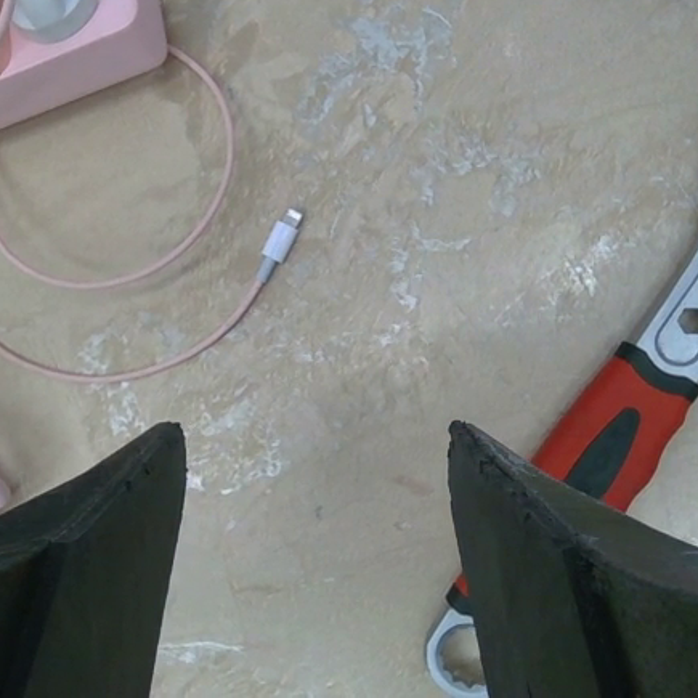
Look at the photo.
To bring the pink power block near <53, 73> and the gripper together by moving only the gripper, which way should it go in the camera view: left or right?
left

If someone slid the pink power block near <53, 73> farther out on the gripper's same side, would it move right or left as seen by the camera?
left

